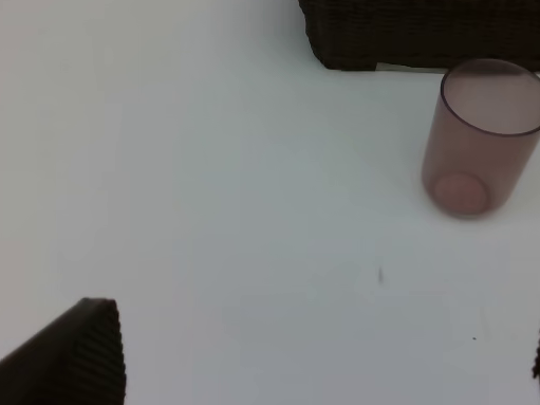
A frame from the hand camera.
- how far away is the mauve cup from the camera in this shot
Give it in m. Just the number.
= 0.425
- Give an estimate of the overall length of the mauve cup. Give it in m. Just the number.
= 0.104
- Edge to edge, how wide is the mauve cup in m? Just the number.
= 0.062
